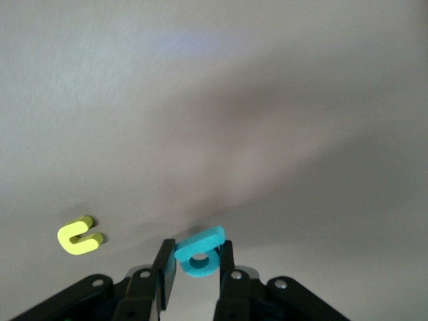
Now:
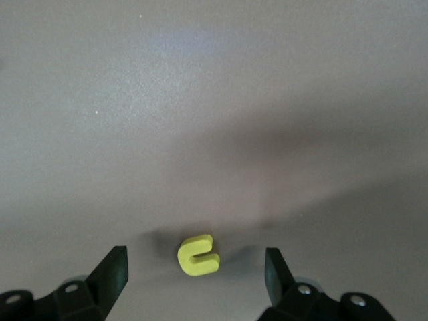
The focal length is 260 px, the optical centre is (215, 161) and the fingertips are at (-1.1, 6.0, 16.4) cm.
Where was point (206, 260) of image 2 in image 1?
[86, 240]
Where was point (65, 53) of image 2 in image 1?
out of view
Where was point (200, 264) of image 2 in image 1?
[81, 244]
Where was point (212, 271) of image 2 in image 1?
[92, 249]
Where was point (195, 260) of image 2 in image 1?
[76, 240]
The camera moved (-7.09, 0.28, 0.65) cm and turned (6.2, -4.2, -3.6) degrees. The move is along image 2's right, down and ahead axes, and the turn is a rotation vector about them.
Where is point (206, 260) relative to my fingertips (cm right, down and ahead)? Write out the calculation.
Match in image 1: (86, 240)
Lens distortion: small
Without the rotation = (86, 240) rotated by (-6.2, 4.2, 3.6) degrees = (99, 261)
Disparity in x = 99 − 206 = -107 px
Pixels from centre = 99 − 215 = -116 px
Depth = (focal length × move right − pixels from centre × move ahead) ÷ disparity = (260 × (-7.09) − (-116) × 0.65) ÷ (-107) = (-1843.4 − (-75.4)) ÷ (-107) = -1768 ÷ (-107) = 16.5 cm
Right of the camera = (x − centre x) × depth ÷ focal length = (206 − 215) × 16.5 ÷ 260 = -0.6 cm
Down from the camera = (y − centre y) × depth ÷ focal length = (260 − 161) × 16.5 ÷ 260 = 6.3 cm
Offset = (right, down, depth) − fingertips = (-0.6, 6.3, 16.5) − (-1.1, 6.0, 16.4) = (0.5, 0.3, 0.1) cm
Would the fingertips close on that exact spot? yes
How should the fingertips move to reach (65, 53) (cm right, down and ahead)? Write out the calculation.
Match in image 1: out of view, so can't triangulate
Depth by eye ≈ 15.6 cm
Right of the camera ≈ -9.2 cm
Down from the camera ≈ -6.6 cm
Offset = (right, down, depth) − fingertips = (-9.2, -6.6, 15.6) − (-1.1, 6.0, 16.4) = (-8.1, -12.6, -0.8) cm
Would the fingertips close on that exact spot? no
